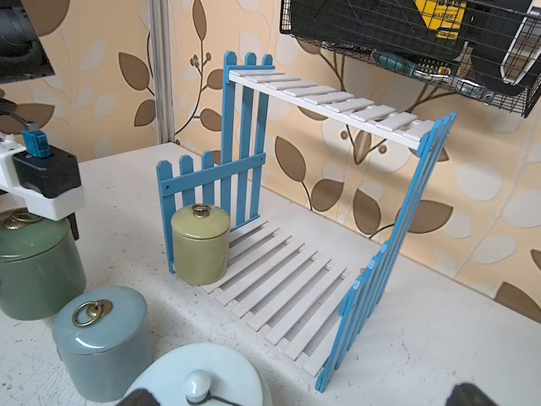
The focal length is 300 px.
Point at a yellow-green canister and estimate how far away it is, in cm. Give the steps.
Pixel: (201, 221)
Endpoints: (200, 204), (200, 285)
Apparent size = 285 - 204 = 81 px
True size ~ 11.1 cm
Depth = focal length * true size / apparent size = 300 * 11.1 / 81 = 41.1 cm
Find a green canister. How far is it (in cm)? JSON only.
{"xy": [27, 245], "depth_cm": 27.9}
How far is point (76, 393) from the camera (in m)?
0.324
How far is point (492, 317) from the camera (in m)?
0.538
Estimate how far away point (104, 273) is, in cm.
45.8
